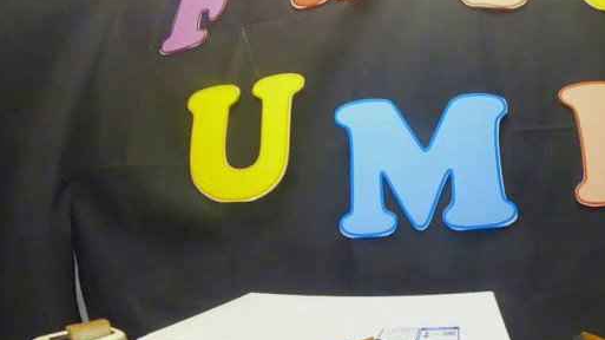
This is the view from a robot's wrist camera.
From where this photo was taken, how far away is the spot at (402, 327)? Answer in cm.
around 34.9 cm
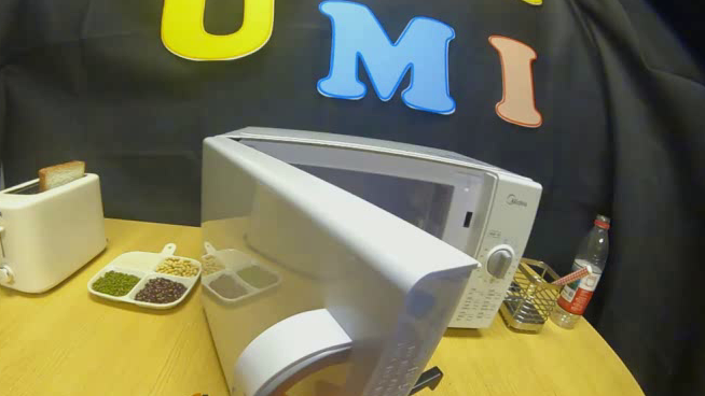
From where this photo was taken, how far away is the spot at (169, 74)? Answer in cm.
around 70.8 cm
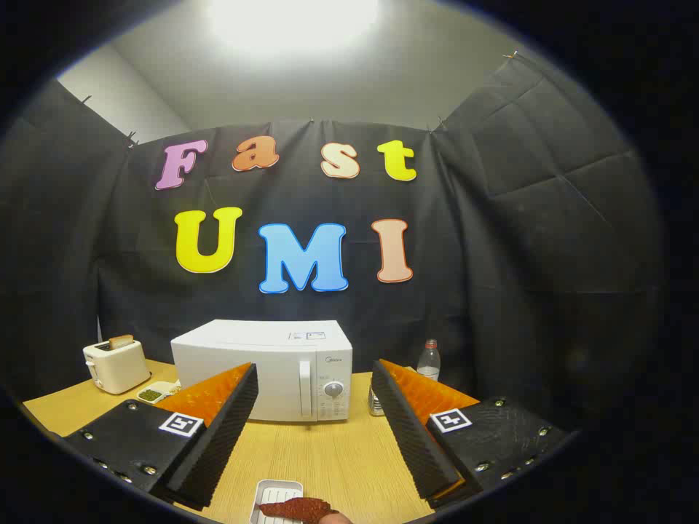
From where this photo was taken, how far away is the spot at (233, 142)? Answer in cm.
around 93.1 cm
